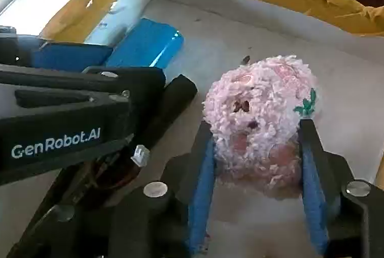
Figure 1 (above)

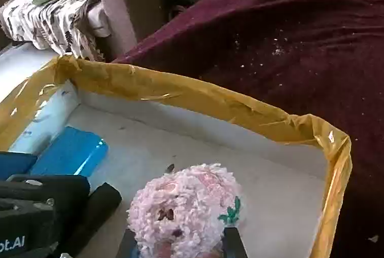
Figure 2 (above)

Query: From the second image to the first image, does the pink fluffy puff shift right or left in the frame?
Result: right
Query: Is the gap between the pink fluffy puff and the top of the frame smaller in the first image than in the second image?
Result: yes
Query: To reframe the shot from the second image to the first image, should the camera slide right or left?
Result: left
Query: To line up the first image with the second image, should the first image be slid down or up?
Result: down
